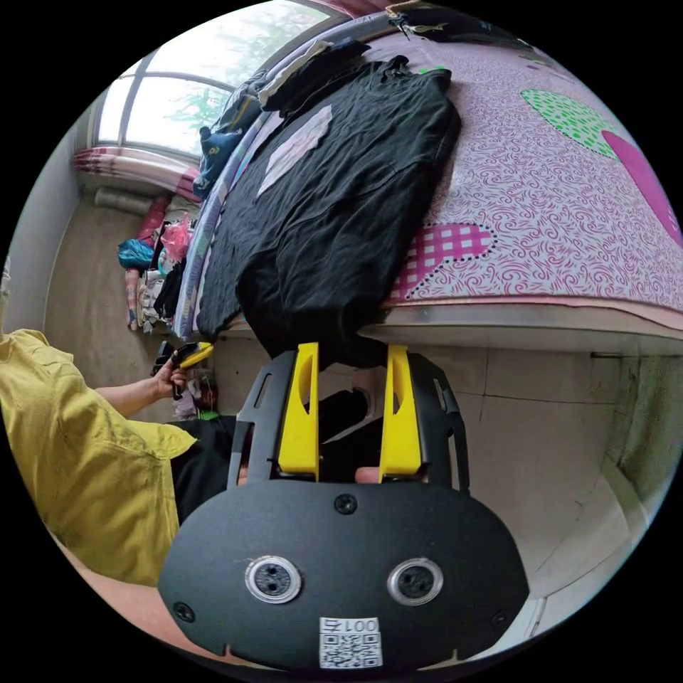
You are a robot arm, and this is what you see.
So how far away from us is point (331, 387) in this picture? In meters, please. approx. 1.060 meters
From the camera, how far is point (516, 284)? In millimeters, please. approx. 82 millimeters
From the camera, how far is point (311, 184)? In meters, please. approx. 0.197 meters
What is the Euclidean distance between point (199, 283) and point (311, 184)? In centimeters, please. approx. 75.6 centimeters
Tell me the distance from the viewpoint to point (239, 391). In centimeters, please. approx. 203.0 centimeters
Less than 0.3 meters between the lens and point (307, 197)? yes
